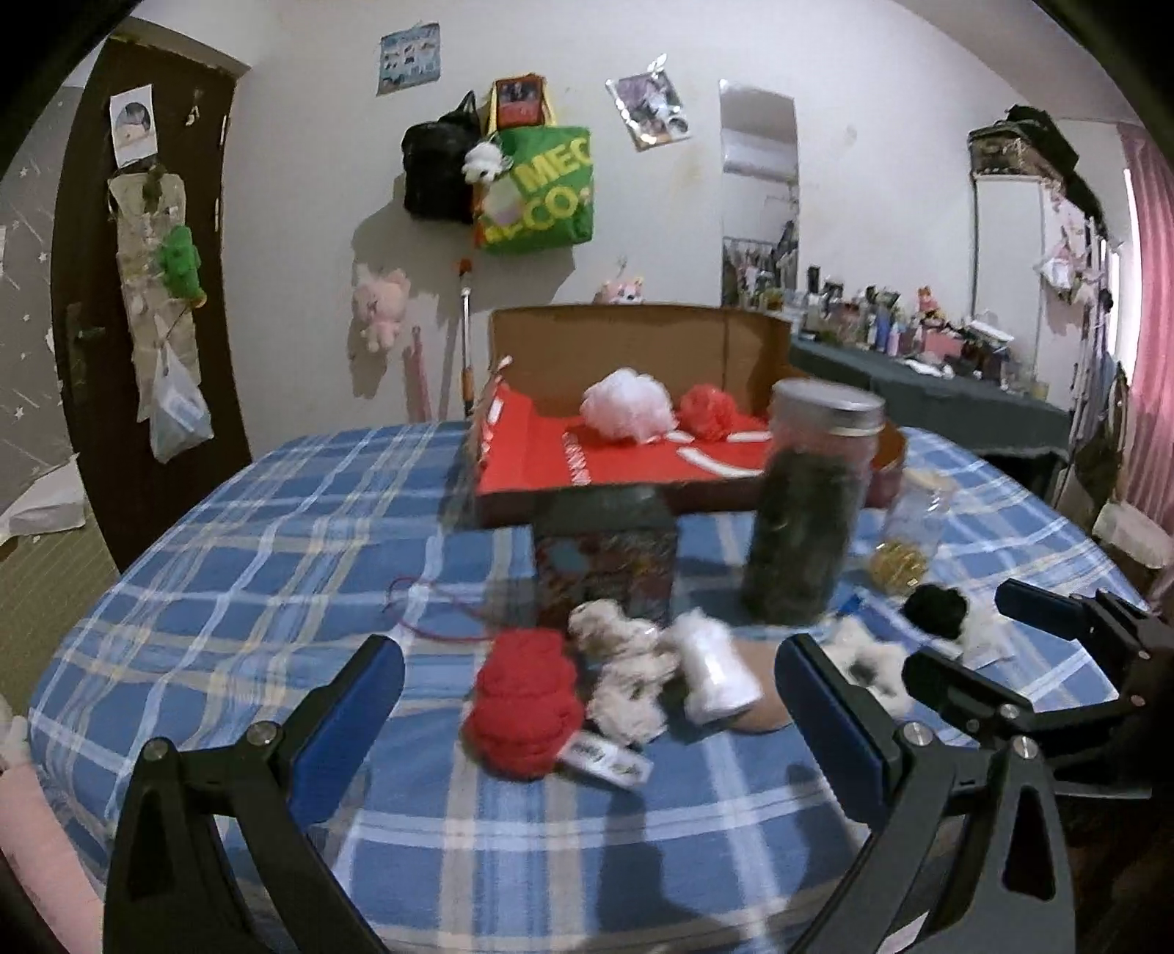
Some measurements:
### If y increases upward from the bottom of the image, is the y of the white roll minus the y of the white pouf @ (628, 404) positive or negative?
Negative.

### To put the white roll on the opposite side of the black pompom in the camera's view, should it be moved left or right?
Right.

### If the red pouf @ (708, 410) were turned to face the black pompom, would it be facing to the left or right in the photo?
Right.

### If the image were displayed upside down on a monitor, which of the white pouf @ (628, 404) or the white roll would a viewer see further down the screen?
The white pouf.

